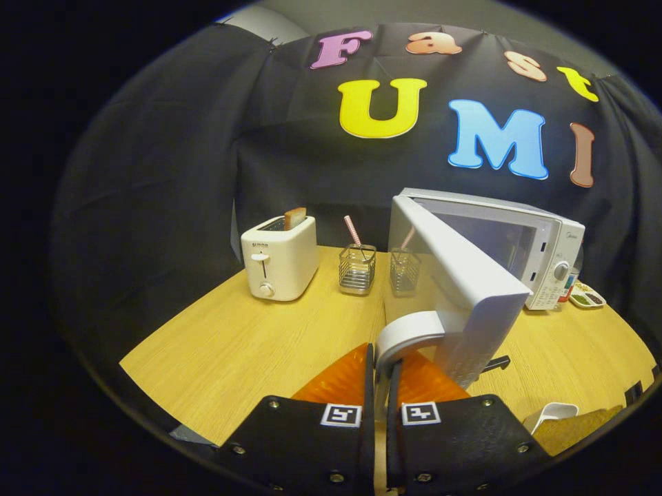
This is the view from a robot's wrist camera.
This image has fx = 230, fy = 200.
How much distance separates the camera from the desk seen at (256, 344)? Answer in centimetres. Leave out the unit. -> 36.8
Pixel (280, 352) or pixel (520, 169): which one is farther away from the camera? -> pixel (520, 169)
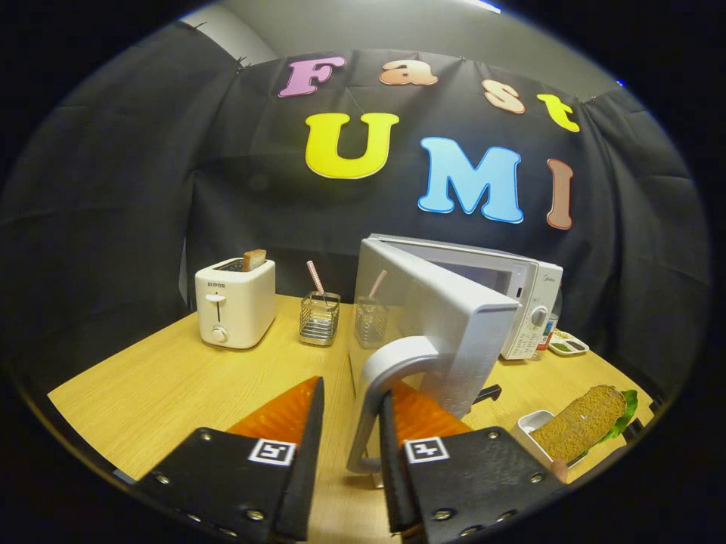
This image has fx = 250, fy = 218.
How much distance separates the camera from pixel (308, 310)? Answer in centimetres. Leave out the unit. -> 53.9
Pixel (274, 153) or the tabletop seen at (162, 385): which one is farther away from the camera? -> pixel (274, 153)
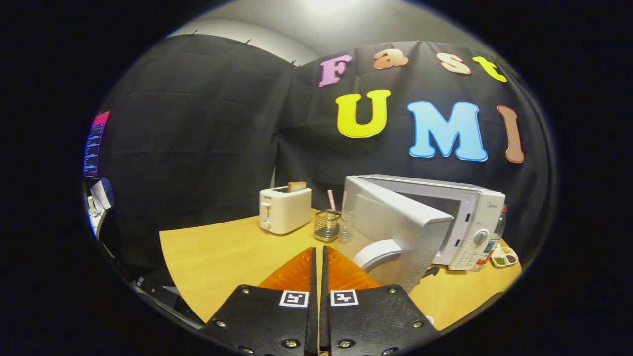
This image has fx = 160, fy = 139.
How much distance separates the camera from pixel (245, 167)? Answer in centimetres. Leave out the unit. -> 92.9
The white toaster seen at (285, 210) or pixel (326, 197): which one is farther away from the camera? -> pixel (326, 197)
